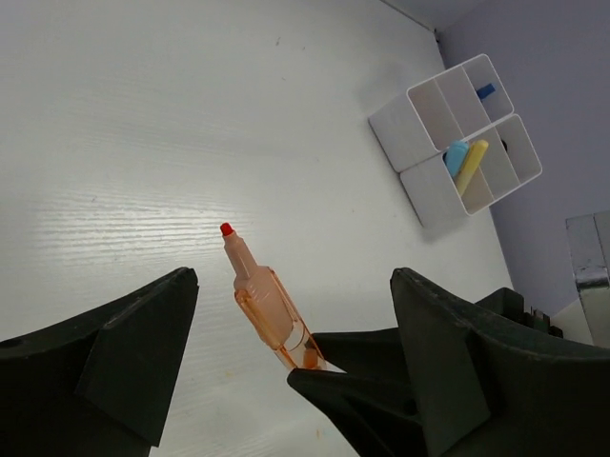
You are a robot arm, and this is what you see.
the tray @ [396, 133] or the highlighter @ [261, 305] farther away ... The tray.
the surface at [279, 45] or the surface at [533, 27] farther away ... The surface at [533, 27].
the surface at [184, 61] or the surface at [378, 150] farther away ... The surface at [378, 150].
